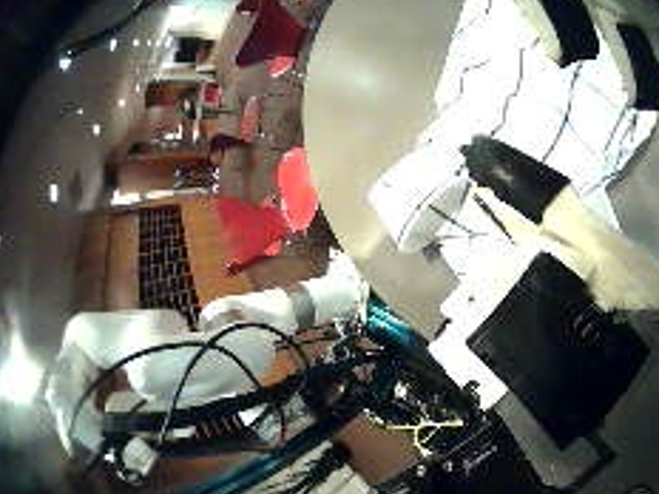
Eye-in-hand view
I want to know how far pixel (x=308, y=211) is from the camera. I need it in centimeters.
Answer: 108.6
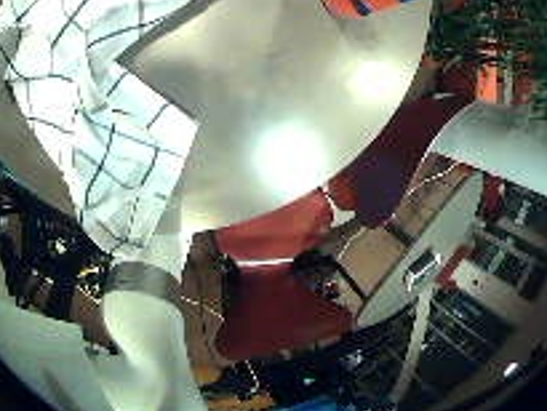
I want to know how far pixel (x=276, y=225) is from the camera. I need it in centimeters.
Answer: 91.8
